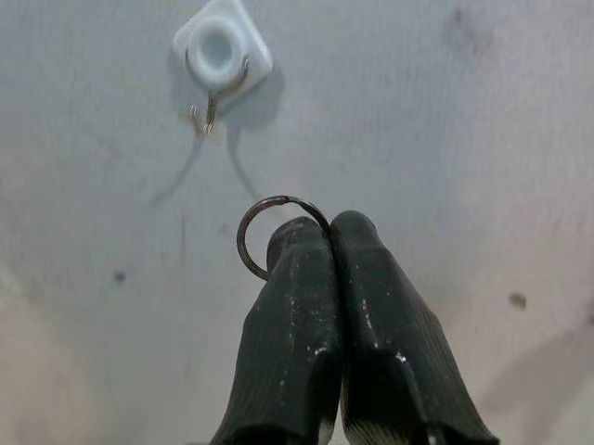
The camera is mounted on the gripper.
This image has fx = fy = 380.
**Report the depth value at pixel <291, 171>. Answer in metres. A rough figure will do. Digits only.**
0.19

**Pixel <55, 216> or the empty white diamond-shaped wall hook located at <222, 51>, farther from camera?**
pixel <55, 216>

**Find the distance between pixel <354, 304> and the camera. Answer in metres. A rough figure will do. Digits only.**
0.06

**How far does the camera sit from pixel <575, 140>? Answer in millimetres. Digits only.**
154

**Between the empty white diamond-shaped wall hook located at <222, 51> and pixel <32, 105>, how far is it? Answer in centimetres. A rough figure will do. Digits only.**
13

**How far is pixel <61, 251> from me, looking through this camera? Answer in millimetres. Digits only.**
255

